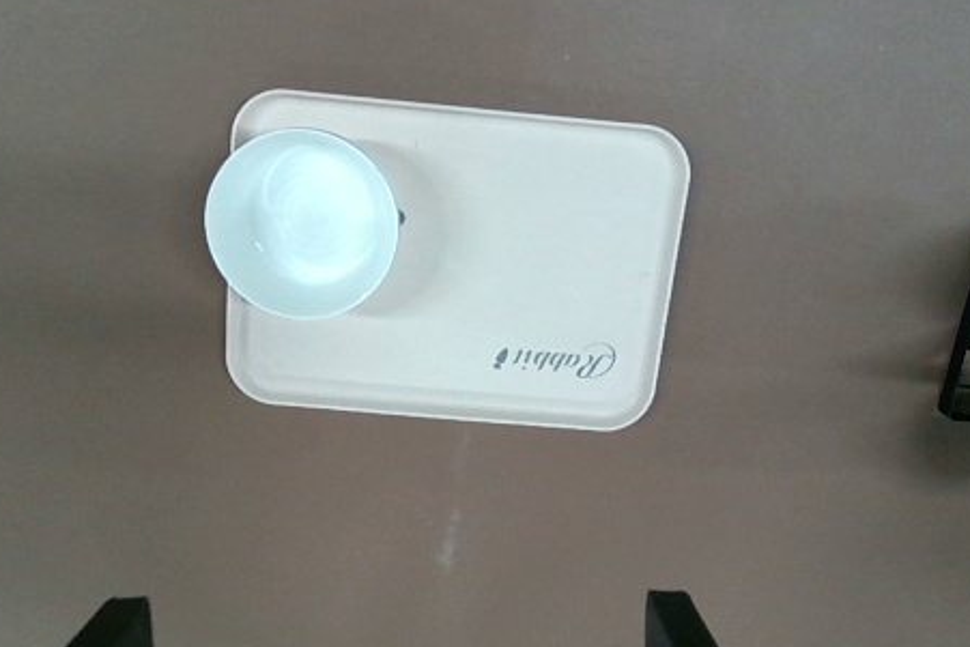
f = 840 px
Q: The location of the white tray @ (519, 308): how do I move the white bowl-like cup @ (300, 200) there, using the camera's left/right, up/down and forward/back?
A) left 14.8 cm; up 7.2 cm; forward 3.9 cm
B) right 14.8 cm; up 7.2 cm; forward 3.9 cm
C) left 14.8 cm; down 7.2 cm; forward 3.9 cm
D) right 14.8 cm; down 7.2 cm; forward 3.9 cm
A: D
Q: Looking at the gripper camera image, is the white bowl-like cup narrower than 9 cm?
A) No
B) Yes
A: A
